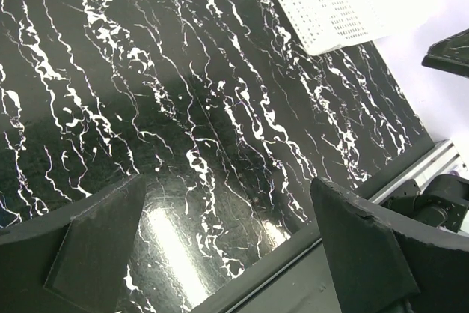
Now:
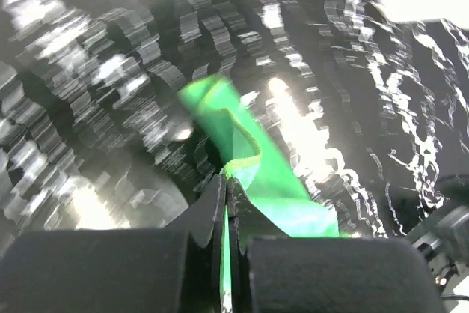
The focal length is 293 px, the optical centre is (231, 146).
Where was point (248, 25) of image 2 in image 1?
[221, 45]
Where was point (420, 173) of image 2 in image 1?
[345, 154]
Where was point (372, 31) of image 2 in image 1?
[299, 60]
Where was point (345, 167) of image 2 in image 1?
[290, 139]
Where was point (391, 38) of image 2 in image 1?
[312, 66]
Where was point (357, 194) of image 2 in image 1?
[300, 160]
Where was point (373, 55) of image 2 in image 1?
[301, 73]
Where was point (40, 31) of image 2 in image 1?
[96, 27]
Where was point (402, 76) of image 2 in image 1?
[322, 89]
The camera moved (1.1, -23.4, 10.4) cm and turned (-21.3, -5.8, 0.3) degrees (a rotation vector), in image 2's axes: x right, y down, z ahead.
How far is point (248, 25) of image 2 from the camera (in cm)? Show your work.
In image 1: (221, 45)
Lens distortion: small
With the camera's turn undone = (221, 45) rotated by (21.3, 5.8, -0.3) degrees = (251, -103)
Parallax in y = -103 - 25 = -128 px
Pixels from centre = -103 - 146 = -249 px
Depth = (focal length · move down - pixels from centre · move ahead) / parallax = (293 · (-23.4) - (-249) · 10.4) / (-128) = (-6856.2 - (-2589.6)) / (-128) = -4266.6 / (-128) = 33.3 cm
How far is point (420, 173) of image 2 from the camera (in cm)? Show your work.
In image 1: (345, 154)
Lens distortion: small
With the camera's turn undone = (345, 154) rotated by (21.3, 5.8, -0.3) degrees = (389, 38)
Parallax in y = 38 - 173 = -135 px
Pixels from centre = 38 - 146 = -108 px
Depth = (focal length · move down - pixels from centre · move ahead) / parallax = (293 · (-23.4) - (-108) · 10.4) / (-135) = (-6856.2 - (-1123.2)) / (-135) = -5733 / (-135) = 42.5 cm
